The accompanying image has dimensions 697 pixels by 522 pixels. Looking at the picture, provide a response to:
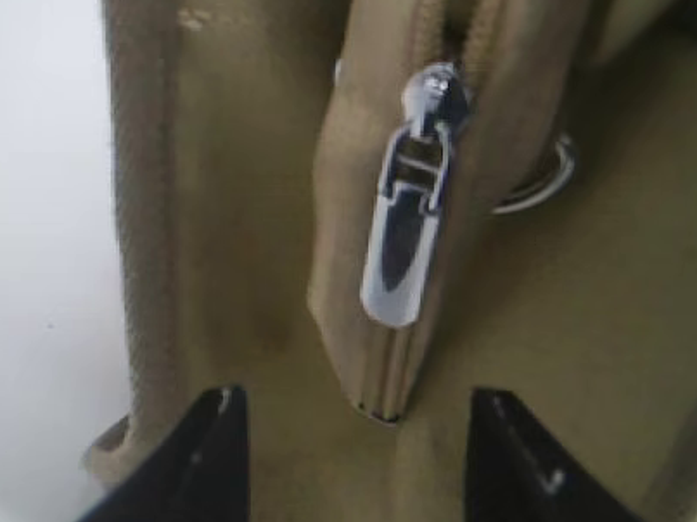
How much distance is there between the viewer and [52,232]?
0.300 meters

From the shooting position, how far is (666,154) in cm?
11.5

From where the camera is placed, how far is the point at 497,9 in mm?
107

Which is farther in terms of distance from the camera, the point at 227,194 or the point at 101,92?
the point at 101,92

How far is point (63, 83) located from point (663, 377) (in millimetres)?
323

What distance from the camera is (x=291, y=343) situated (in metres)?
0.181

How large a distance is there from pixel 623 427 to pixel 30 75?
32.9cm

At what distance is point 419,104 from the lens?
11.5cm

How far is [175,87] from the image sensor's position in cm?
13.7

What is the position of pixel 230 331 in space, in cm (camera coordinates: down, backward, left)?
(1.4, -17.4, 2.4)

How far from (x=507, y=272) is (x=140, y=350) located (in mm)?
77

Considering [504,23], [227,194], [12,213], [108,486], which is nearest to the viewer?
[504,23]

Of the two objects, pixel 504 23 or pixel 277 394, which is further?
pixel 277 394

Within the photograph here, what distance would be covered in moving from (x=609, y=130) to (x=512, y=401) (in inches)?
1.59

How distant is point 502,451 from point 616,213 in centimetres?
4.3

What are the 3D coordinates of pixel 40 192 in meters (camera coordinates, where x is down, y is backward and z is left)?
(-0.026, -0.316, 0.115)

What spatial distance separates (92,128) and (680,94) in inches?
11.31

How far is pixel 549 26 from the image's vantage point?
10.7 centimetres

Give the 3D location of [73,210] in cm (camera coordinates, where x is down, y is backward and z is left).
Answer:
(-1.9, -31.2, 10.1)

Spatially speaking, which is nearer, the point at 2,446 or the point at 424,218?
the point at 424,218

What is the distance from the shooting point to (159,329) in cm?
16.8

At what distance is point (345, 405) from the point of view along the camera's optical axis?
18.7 centimetres

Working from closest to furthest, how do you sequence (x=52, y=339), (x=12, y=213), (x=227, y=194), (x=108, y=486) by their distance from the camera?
(x=227, y=194)
(x=108, y=486)
(x=52, y=339)
(x=12, y=213)
